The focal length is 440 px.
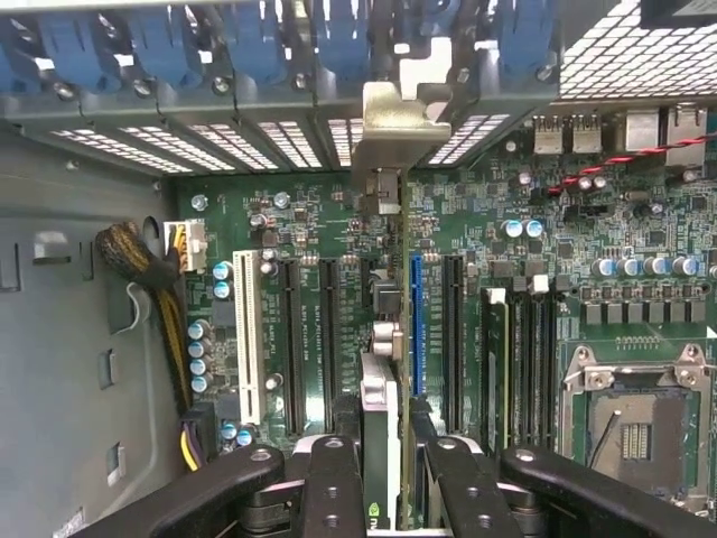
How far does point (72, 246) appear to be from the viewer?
0.151 metres

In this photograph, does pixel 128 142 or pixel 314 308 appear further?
pixel 314 308

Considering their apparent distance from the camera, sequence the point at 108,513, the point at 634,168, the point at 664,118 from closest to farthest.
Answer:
1. the point at 108,513
2. the point at 664,118
3. the point at 634,168

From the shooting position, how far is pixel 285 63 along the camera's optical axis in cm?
10.6

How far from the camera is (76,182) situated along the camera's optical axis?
15.4cm

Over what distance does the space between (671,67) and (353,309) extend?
0.524 feet

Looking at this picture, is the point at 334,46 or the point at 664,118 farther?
the point at 664,118

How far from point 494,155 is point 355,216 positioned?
2.97 inches

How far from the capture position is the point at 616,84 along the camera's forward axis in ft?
0.531

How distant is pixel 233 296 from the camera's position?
22.2 cm

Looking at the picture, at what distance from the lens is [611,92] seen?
17.3 cm

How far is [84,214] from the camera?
0.158 metres

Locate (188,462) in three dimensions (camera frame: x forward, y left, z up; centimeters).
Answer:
(19.8, 7.6, -8.5)

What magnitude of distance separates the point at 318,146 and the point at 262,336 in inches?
4.24

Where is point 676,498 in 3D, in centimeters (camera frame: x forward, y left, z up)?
(22.8, -16.7, -11.7)

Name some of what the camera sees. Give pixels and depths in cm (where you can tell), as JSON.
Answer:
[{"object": "gpu", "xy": [385, 404]}, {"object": "CPU socket", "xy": [632, 430], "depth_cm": 22.6}, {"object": "green motherboard", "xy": [335, 213], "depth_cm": 22.2}]

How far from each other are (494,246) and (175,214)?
6.38 inches

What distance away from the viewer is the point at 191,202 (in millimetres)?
222
